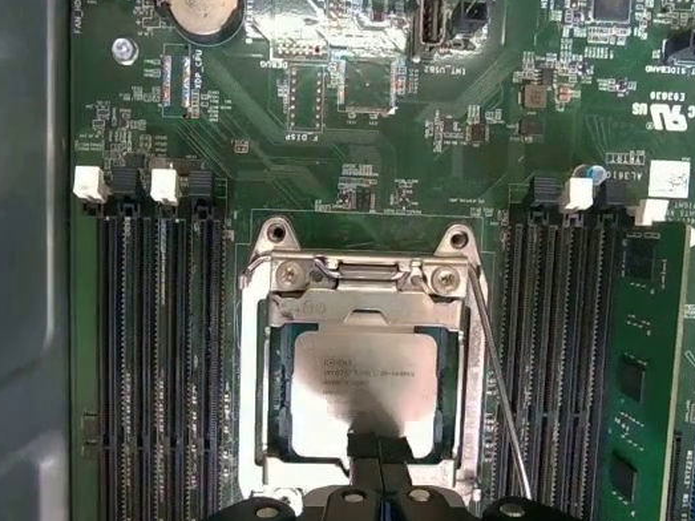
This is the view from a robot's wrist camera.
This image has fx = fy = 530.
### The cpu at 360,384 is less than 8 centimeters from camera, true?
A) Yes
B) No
B

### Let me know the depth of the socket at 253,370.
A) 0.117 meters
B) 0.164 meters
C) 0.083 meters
B

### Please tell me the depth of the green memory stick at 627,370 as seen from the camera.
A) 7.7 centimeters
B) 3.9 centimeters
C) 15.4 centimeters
C

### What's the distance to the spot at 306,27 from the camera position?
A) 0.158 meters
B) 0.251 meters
A

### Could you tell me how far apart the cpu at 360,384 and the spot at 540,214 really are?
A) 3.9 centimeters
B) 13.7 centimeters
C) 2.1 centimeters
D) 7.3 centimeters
D

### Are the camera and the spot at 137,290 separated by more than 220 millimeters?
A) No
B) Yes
A

